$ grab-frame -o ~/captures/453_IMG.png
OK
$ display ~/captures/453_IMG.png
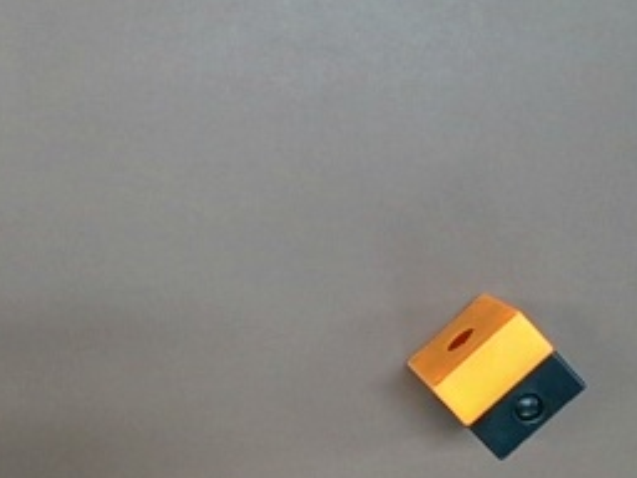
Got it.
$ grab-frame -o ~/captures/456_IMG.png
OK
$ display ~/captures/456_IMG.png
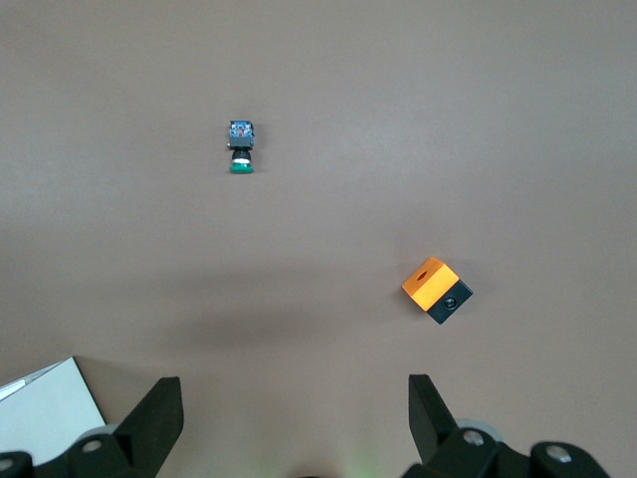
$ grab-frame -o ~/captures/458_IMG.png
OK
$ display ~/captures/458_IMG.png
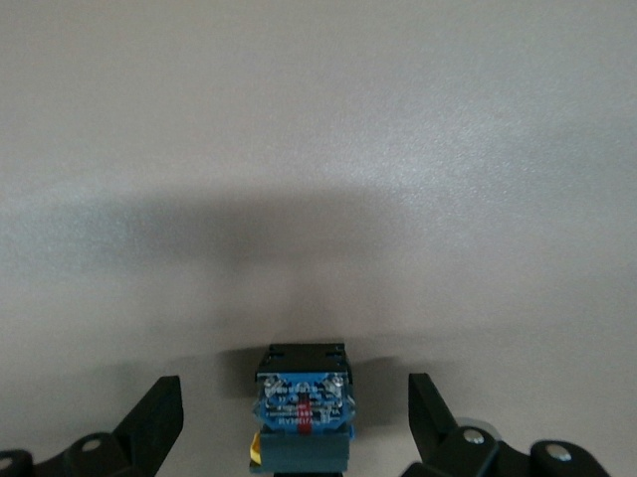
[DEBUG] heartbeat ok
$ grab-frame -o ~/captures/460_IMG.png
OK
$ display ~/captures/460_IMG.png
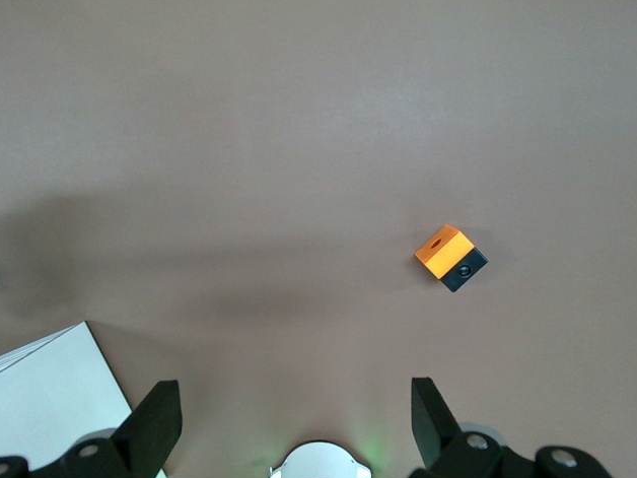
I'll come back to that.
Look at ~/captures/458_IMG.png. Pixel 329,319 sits 16.2 centimetres from the camera.
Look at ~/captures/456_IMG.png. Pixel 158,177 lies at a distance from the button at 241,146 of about 15.6 centimetres.
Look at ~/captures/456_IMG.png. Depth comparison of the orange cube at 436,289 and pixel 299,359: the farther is pixel 299,359.
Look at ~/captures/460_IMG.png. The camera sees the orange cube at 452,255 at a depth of 57.7 centimetres.
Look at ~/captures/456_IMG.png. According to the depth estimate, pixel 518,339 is 66.6 centimetres from the camera.
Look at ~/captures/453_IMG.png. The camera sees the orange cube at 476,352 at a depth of 61.0 centimetres.
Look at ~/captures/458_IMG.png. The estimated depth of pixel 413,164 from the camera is 15.5 centimetres.
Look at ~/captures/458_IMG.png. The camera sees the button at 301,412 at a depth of 13.5 centimetres.
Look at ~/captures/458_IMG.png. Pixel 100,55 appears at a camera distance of 15.4 centimetres.
